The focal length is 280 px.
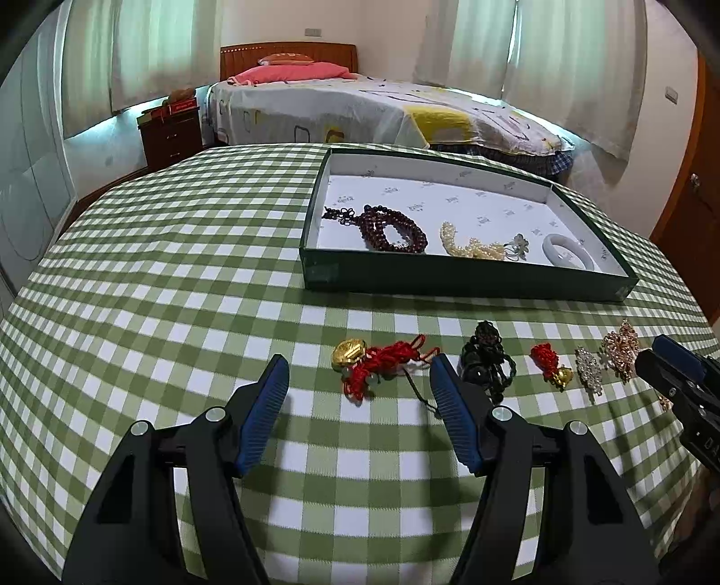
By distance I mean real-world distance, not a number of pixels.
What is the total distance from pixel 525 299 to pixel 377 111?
509 millimetres

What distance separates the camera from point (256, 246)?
0.696ft

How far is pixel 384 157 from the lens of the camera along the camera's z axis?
1.010ft

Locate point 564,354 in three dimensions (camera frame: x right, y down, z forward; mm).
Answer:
(145, 46, 154)

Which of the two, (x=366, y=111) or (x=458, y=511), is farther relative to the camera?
(x=366, y=111)

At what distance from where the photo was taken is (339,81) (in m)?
1.36

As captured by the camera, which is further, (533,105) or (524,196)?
(533,105)

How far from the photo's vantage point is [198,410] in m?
0.12

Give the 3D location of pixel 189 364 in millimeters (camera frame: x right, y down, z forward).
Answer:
(-98, 43, 134)

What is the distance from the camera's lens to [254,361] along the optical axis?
0.463ft

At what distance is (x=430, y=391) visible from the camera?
13.7 cm

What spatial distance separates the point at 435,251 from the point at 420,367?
109mm

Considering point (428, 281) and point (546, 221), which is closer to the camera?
point (428, 281)

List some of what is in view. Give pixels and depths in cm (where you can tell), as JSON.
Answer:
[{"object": "ring", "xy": [518, 248]}, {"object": "pearl string", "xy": [470, 245]}, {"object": "clear sparkly brooch", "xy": [590, 369]}, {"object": "desk", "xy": [180, 279], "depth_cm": 18.0}, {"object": "gold brooch", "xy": [623, 344]}, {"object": "white bangle", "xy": [568, 252]}]

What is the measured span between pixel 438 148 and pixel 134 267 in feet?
1.95

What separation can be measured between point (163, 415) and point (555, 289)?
0.916ft

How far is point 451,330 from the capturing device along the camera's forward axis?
0.545 feet

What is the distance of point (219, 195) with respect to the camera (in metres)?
0.28
